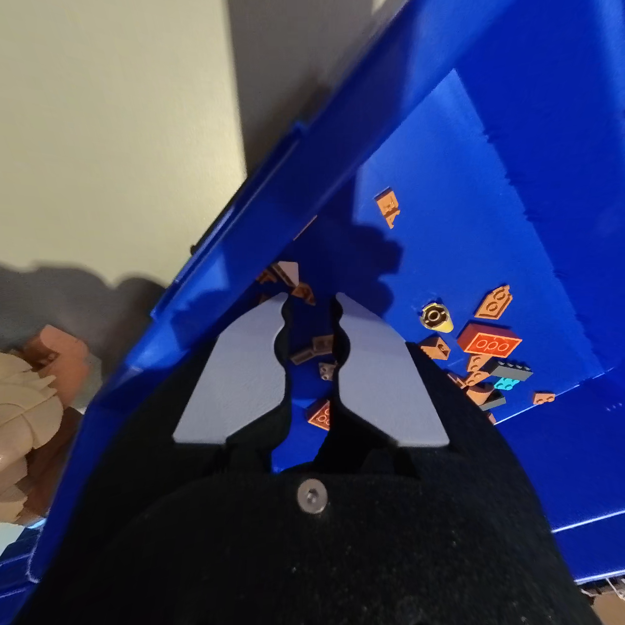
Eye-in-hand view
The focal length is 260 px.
- In terms of distance from the camera, does the spot at pixel 334,589 exceed the red brick seen at 488,343? (yes/no)
- no
- Which is nearer to the camera, would you say: the spot at pixel 125,225 or the blue bin seen at 507,135?
- Out of the spot at pixel 125,225 and the blue bin seen at 507,135, closest to the camera is the blue bin seen at 507,135.
- Of the spot at pixel 216,103 and the spot at pixel 598,602, which sits deeper in the scene?
- Of the pair the spot at pixel 216,103 and the spot at pixel 598,602, the one farther out is the spot at pixel 598,602.
